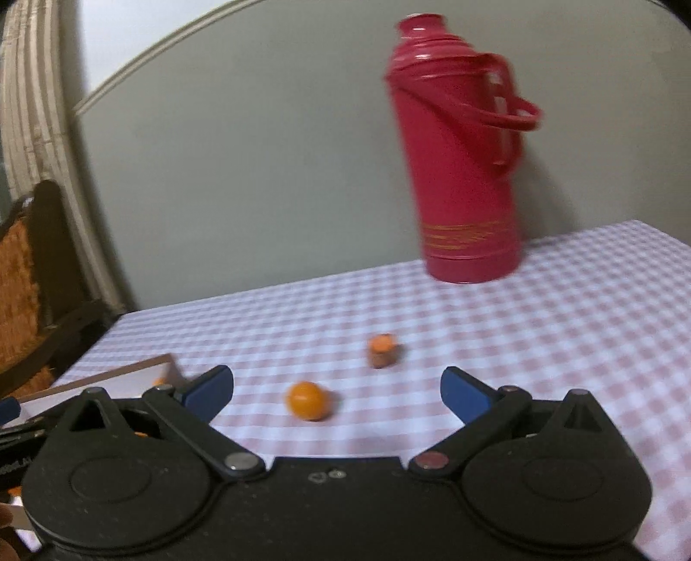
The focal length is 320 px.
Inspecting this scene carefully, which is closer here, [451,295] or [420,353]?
[420,353]

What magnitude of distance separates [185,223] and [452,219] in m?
0.500

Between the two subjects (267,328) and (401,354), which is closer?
(401,354)

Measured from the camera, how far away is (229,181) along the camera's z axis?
542 mm

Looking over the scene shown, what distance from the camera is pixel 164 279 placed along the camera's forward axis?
2.158 feet

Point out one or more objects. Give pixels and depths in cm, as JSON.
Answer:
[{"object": "red flask", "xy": [462, 164], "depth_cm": 33.6}, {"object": "checked cloth", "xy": [562, 345], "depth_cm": 24.0}, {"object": "loose orange", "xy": [308, 400], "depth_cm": 24.2}, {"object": "carrot stub", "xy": [382, 351], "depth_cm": 28.3}]

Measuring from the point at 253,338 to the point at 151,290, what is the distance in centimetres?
43.2

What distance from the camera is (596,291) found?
0.289m

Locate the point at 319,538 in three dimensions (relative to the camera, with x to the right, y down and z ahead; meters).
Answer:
(-0.003, 0.037, 0.038)

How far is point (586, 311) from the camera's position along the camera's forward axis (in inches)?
10.44

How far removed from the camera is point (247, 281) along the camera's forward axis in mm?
620

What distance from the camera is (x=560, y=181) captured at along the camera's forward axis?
43.7 centimetres

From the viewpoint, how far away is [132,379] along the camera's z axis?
31.7cm

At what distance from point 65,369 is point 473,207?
2.643 feet

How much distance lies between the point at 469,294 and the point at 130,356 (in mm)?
518

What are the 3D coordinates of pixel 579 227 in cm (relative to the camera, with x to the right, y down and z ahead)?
(44.5, -12.0, 46.0)

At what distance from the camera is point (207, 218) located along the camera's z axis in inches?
22.79

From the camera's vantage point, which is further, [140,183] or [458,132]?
[140,183]
